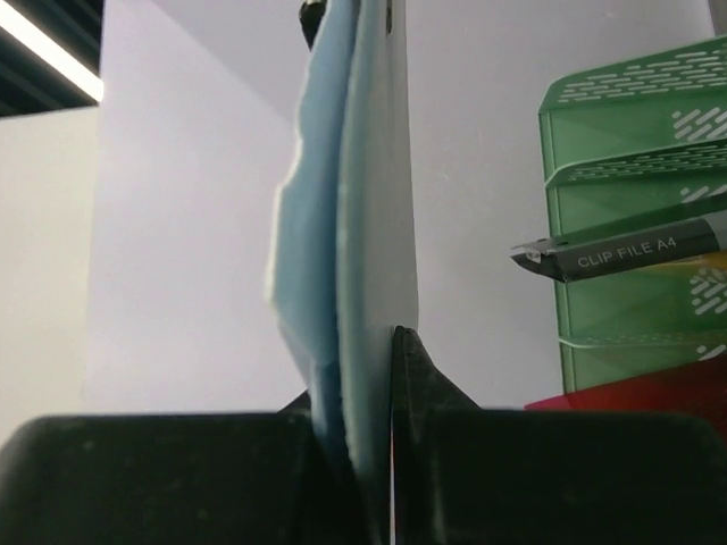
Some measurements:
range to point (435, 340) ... 25.7 in
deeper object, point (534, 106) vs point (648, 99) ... point (534, 106)
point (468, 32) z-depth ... 28.9 in
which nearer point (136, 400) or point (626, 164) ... point (626, 164)
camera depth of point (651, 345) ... 17.9 in
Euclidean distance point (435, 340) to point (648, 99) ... 14.7 in
